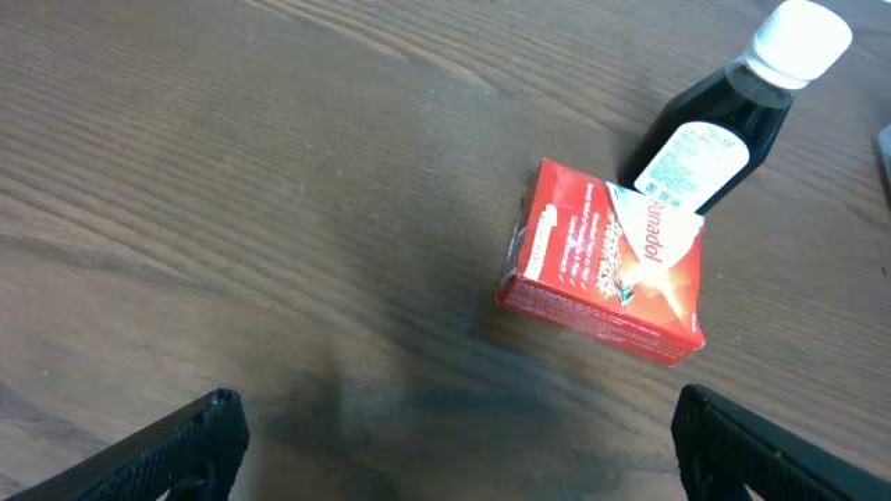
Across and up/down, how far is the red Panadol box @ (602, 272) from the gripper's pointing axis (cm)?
Right by 6.7 centimetres, down by 2.1 centimetres.
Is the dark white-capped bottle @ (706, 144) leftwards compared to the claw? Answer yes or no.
No.
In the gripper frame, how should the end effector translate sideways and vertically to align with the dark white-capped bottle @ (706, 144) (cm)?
Right by 12.2 centimetres, up by 2.5 centimetres.
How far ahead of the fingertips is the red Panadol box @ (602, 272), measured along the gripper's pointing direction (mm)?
100 millimetres.
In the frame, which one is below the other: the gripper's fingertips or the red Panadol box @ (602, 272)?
The gripper's fingertips.
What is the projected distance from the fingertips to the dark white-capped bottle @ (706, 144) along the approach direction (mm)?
141 millimetres.
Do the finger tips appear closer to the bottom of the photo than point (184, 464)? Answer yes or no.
No.
